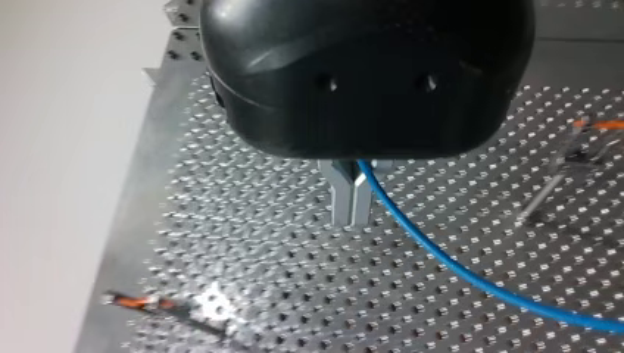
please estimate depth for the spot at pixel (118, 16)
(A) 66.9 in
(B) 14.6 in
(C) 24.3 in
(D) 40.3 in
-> C
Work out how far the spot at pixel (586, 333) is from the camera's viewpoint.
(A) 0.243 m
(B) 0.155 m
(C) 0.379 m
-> C
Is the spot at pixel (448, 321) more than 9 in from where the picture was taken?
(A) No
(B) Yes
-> B
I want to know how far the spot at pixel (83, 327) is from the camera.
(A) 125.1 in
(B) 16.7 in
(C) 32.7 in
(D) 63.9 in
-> B
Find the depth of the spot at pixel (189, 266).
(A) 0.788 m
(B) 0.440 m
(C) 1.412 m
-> B
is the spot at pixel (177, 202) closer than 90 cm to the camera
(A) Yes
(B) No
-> A
